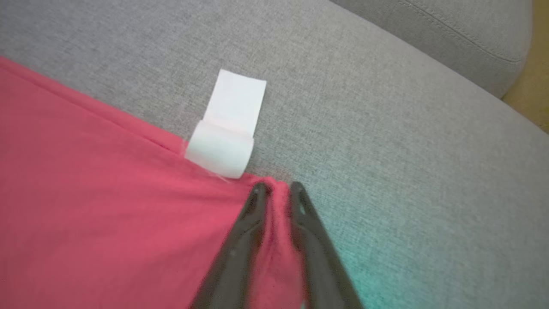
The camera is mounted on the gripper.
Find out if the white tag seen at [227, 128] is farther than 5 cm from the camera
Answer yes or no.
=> Yes
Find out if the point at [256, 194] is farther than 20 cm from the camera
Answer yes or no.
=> No
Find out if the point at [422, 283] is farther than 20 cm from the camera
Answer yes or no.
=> No
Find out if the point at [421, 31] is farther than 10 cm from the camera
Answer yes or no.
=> Yes
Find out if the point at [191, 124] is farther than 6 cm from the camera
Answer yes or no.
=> Yes
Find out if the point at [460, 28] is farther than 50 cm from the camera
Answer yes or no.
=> No
